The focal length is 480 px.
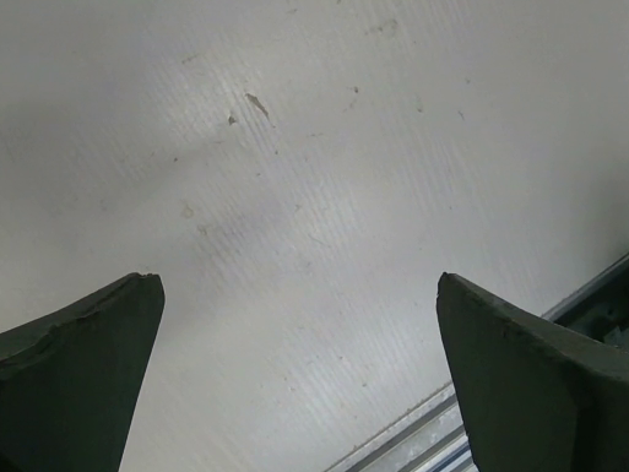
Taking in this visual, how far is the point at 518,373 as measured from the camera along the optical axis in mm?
97

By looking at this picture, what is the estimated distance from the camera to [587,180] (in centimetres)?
34.3

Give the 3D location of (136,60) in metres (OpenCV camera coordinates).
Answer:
(-0.085, -0.084, 0.223)

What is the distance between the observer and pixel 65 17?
208 millimetres

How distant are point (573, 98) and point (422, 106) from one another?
11.5cm

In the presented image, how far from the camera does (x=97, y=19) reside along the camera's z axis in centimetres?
21.3

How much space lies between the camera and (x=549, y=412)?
0.278 ft

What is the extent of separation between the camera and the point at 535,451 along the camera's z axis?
9.0 cm

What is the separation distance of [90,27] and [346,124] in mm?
137

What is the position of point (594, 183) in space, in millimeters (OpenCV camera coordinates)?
(198, -38, 346)

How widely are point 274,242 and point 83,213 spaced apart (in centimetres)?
10.0

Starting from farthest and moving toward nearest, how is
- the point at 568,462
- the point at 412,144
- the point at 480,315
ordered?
the point at 412,144, the point at 480,315, the point at 568,462

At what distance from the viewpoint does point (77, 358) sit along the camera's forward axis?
9.6 centimetres

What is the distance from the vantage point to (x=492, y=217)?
12.66 inches

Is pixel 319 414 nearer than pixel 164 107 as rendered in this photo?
No

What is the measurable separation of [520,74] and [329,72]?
0.128 meters

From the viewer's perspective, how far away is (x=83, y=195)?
0.754 feet

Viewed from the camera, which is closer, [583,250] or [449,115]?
[449,115]

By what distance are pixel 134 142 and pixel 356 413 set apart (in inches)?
8.70

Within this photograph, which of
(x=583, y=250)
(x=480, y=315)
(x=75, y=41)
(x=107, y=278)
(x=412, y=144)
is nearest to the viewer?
(x=480, y=315)

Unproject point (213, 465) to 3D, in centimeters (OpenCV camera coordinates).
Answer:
(-6.2, 14.1, 29.5)

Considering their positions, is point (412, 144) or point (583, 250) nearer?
point (412, 144)

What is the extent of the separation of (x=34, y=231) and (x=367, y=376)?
0.215 meters
